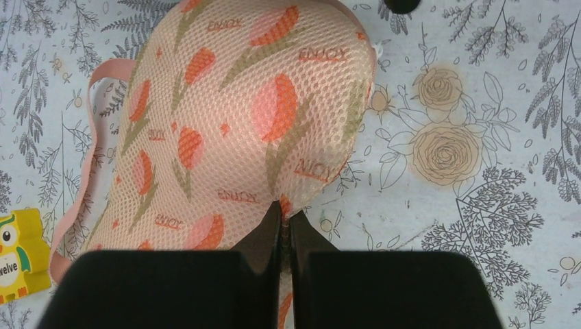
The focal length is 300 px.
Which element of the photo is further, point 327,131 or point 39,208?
point 39,208

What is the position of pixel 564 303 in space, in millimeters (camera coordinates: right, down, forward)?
(157, 78, 168)

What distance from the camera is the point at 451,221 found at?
182mm

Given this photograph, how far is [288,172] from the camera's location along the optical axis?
0.14 m

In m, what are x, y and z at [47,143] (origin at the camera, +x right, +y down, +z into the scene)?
(-0.214, -0.021, 0.255)

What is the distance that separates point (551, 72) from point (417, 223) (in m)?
0.12

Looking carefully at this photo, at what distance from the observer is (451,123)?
18.4 cm

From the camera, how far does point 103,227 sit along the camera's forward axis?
0.18 meters

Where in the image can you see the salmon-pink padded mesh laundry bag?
[240, 116]

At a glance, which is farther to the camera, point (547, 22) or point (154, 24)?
point (154, 24)

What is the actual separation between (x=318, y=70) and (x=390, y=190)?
0.10 m

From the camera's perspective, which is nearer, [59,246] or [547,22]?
[547,22]

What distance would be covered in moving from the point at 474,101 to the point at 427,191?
0.06 meters

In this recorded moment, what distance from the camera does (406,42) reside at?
192mm

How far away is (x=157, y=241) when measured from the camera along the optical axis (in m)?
0.17

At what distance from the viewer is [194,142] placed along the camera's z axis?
151 mm

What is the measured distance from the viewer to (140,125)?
17.5cm

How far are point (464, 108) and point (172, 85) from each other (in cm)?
17.5
